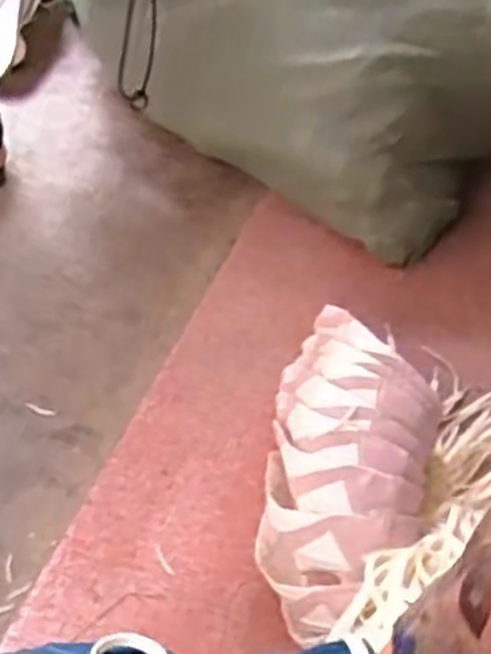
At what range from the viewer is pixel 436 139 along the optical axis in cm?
118.0

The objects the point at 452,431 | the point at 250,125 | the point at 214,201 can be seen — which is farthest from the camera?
the point at 214,201

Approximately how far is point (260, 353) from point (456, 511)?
0.340m

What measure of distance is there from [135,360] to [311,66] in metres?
0.430

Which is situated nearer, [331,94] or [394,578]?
[394,578]

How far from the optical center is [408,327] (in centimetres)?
117.9

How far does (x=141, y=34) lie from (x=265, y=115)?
0.196m

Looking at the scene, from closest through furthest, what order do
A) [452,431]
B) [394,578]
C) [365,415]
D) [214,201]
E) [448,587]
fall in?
[448,587]
[394,578]
[365,415]
[452,431]
[214,201]

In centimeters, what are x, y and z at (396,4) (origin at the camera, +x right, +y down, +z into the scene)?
(18.3, -38.5, 111.4)

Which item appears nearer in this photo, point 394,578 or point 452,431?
point 394,578

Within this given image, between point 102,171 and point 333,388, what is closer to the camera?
point 333,388

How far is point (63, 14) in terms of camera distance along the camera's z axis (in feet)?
5.305

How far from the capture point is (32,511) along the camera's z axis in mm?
987

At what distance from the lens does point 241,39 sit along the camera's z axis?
1.151 meters

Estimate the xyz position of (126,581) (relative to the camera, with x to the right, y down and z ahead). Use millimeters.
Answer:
(-131, 280, 924)

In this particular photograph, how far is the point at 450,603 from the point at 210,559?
2.174 feet

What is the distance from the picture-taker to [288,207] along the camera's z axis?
1.278 m

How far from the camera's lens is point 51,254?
4.101ft

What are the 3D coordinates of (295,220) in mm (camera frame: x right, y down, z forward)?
(70, -149, 1269)

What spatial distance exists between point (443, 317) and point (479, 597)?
0.910 metres

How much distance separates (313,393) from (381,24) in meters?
0.481

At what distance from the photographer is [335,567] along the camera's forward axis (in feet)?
2.738

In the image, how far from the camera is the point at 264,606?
92.8cm
